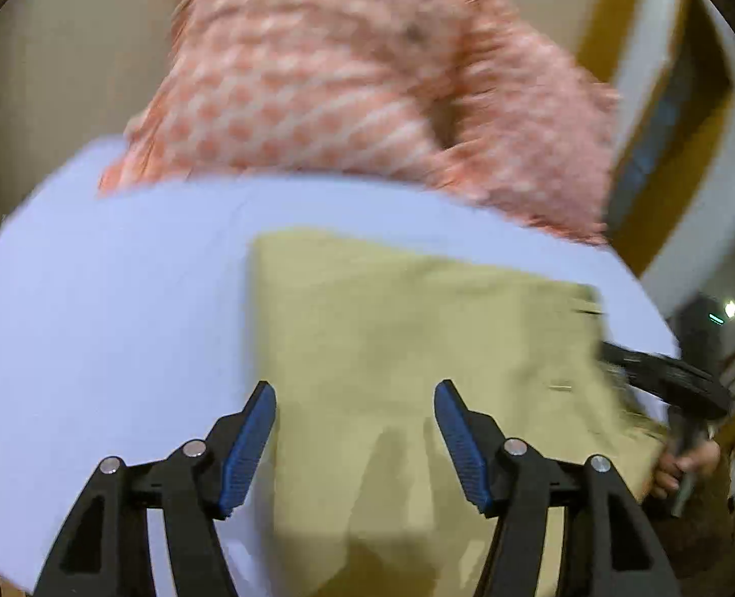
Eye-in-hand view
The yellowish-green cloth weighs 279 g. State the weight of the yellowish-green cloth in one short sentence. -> The yellowish-green cloth weighs 279 g.
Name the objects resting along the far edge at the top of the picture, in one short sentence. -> They are pillows with a reddish-orange and white pattern.
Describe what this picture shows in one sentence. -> A black gripper with blue pads points at a yellowish-green cloth spread on a pale blue bed with patterned pillows, while a hand at the right holds another black device near the cloth's edge.
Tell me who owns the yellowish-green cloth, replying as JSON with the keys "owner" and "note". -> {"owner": null, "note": "The photo doesn't show who owns the cloth, so I can't tell."}
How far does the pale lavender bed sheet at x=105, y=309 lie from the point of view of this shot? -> Its depth is about 16.2 cm.
